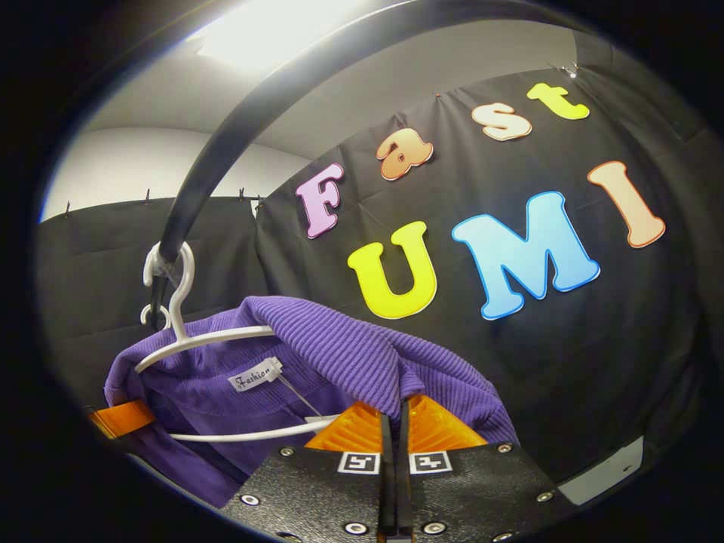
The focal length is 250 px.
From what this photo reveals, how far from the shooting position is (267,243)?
45.96 inches

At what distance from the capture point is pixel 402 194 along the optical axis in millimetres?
800

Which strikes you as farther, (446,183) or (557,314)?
(446,183)

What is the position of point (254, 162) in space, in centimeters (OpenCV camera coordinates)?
(-100.9, -110.8, 183.3)

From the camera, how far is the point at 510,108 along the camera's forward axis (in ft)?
1.844

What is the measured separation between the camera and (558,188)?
1.609 ft

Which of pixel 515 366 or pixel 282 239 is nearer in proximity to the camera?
pixel 515 366

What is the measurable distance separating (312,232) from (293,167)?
1589mm

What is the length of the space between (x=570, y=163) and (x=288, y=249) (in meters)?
1.213

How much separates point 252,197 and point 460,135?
108.8 centimetres

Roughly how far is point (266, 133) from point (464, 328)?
8.056 feet

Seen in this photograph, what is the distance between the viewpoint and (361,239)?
88.6cm

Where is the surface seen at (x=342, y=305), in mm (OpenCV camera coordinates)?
(-75, 145, 914)

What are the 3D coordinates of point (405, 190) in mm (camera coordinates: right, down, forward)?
(145, -324, 794)

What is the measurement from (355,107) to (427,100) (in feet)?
5.043

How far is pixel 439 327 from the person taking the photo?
2.243 ft

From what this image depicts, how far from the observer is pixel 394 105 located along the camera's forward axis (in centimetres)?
193.5

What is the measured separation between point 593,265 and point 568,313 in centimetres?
17.0

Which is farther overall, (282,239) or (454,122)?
(282,239)

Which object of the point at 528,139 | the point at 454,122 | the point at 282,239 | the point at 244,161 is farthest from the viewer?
the point at 244,161

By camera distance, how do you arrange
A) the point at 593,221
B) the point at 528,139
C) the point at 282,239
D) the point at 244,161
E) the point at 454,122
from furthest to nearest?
the point at 244,161, the point at 282,239, the point at 454,122, the point at 528,139, the point at 593,221

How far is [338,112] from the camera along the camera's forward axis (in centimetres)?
189.2

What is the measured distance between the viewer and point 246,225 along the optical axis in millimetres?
1225
